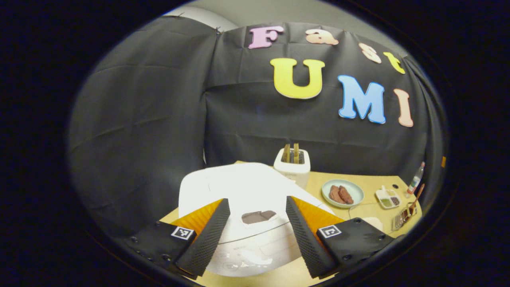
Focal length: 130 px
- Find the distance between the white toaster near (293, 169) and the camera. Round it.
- 0.39 m, roughly.
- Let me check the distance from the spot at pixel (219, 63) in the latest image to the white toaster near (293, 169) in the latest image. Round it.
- That's roughly 0.85 m.
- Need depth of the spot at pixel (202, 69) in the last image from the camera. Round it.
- The spot at pixel (202, 69) in the last image sits about 0.73 m away.
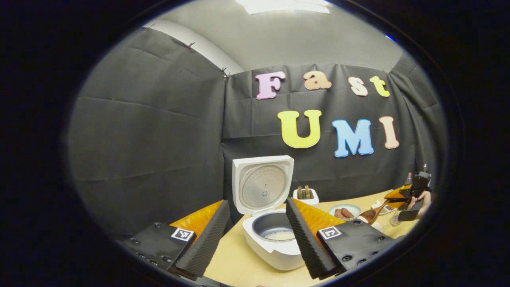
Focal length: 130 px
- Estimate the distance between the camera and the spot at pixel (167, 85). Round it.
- 0.64 m, roughly.
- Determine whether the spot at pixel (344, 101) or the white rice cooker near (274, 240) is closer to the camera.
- The white rice cooker near (274, 240).
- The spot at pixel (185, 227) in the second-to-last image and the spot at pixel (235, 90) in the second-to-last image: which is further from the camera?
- The spot at pixel (235, 90) in the second-to-last image, by depth.
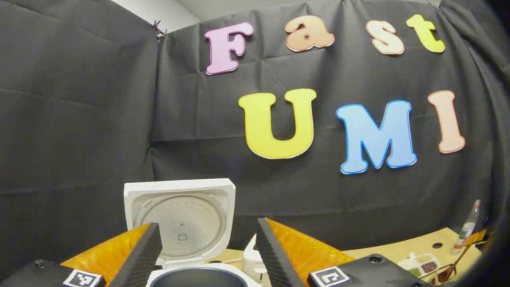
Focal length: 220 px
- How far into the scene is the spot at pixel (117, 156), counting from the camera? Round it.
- That's 0.87 m.
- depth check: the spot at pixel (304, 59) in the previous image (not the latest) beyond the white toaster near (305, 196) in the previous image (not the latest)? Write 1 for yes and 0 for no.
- 1
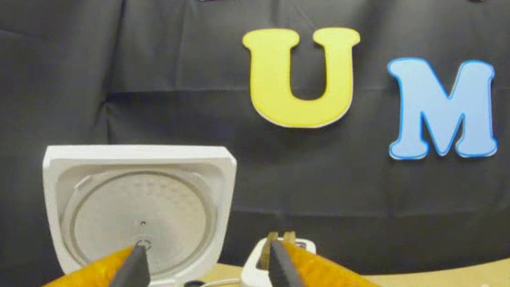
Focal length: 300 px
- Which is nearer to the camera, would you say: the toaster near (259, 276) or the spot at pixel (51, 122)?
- That would be the toaster near (259, 276).
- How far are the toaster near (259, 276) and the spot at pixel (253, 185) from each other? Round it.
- About 0.40 m apart.
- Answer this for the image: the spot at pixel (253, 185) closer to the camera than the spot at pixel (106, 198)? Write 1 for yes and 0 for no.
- 0
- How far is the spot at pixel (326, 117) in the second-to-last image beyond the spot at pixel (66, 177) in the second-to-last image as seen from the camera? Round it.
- Close to 0.31 m.
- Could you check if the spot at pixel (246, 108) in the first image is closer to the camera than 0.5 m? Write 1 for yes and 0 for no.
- 0
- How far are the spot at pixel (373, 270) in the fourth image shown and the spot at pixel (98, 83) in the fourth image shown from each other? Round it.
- I'd say 1.19 m.
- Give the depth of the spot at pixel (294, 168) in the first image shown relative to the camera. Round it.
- About 0.40 m from the camera.
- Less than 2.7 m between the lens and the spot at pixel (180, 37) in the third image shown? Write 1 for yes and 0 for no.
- 1
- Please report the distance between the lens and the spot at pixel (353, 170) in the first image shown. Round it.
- Approximately 0.61 m.
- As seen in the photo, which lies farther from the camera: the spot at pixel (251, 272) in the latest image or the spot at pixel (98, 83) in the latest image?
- My answer is the spot at pixel (98, 83) in the latest image.
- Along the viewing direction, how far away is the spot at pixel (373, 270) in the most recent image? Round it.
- 0.78 m or so.
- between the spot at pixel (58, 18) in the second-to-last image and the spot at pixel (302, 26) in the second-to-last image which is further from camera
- That's the spot at pixel (302, 26) in the second-to-last image.
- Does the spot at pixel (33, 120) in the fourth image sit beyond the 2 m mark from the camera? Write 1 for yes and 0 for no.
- 0
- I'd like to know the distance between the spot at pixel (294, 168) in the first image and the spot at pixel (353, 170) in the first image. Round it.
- 0.54 m or so.
